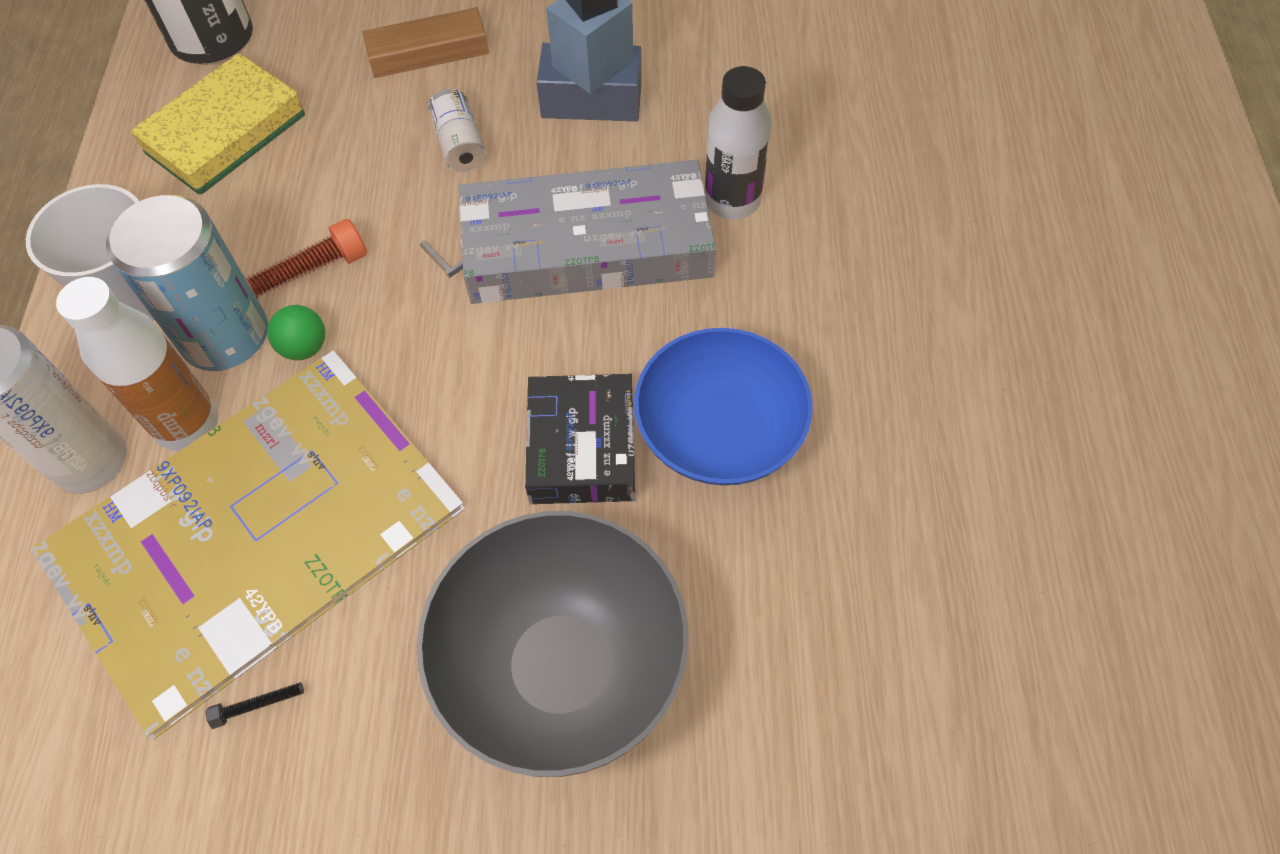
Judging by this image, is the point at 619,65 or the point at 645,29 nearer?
the point at 619,65

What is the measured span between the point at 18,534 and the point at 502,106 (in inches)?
19.23

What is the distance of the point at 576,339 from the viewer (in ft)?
2.523

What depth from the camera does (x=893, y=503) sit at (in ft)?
2.310

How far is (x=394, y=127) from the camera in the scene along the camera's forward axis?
2.854 ft

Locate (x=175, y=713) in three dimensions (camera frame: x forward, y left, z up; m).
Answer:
(0.634, 0.281, -0.173)

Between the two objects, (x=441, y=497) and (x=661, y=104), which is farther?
(x=661, y=104)

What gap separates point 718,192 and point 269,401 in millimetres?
364

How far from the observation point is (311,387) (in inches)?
29.16

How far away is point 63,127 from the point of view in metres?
1.957

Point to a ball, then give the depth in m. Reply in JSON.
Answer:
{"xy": [296, 332], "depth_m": 0.732}

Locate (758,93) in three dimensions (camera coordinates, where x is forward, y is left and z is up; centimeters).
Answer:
(71.9, -8.1, 22.9)

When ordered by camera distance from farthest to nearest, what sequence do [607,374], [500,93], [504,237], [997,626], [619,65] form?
[500,93], [619,65], [504,237], [607,374], [997,626]

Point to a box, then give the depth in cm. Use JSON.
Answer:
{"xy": [585, 231], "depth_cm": 77.2}

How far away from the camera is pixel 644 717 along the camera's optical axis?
1.995 ft

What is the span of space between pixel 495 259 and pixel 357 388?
0.444 ft

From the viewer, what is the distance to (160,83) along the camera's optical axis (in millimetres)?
897

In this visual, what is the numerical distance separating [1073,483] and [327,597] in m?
0.500

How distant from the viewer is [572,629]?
0.662 meters
